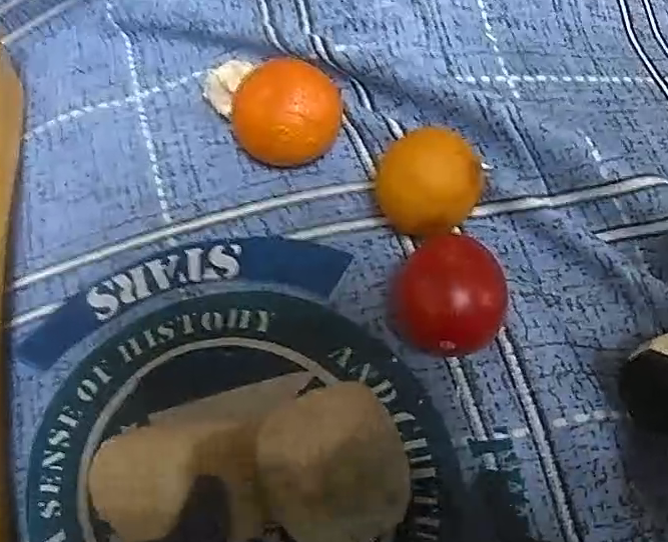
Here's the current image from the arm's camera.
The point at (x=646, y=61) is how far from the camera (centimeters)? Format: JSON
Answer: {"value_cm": 22.2}
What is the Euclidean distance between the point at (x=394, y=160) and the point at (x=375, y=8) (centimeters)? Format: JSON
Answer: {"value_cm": 8.6}
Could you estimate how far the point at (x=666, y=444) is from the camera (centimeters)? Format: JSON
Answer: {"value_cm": 14.4}
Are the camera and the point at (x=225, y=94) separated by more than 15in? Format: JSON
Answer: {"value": false}
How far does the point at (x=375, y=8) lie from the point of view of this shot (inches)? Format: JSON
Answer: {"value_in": 8.6}
